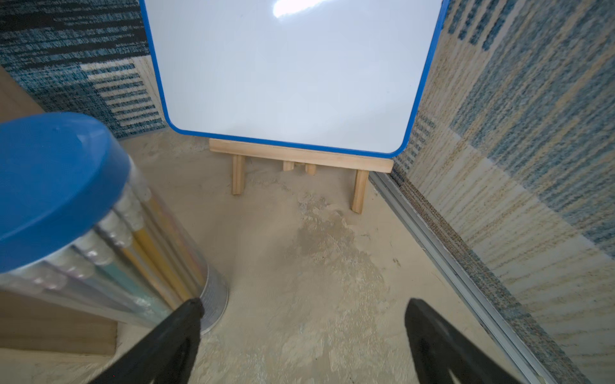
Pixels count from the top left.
To point right at the pencil tube, I need to shift 9 centimeters to the left and 5 centimeters up.
The straight-line distance between the gripper tips and the small wooden easel is 19 centimeters.
The lateral correction needed for the whiteboard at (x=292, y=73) is to the left.
In the wrist camera frame, the gripper points at the whiteboard by going up.
For the fingertips to be even with the whiteboard, the arm must advance 20 centimeters.
